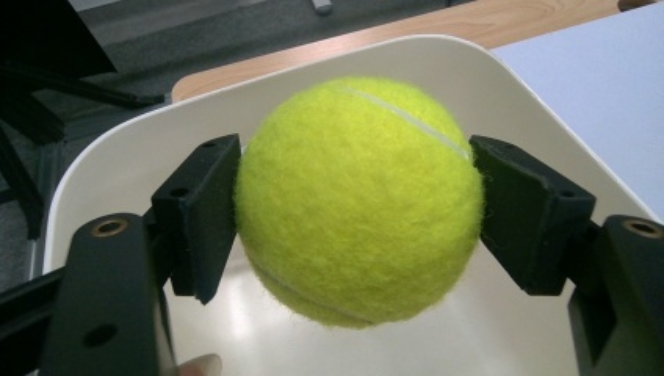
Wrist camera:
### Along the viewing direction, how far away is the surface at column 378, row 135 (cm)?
6.3 cm

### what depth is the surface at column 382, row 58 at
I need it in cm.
15.8 cm

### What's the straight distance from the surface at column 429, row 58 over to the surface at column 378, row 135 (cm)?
11.3 cm

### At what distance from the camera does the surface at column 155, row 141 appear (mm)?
149 mm

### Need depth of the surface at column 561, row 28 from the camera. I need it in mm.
392 mm

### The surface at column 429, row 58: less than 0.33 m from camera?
yes

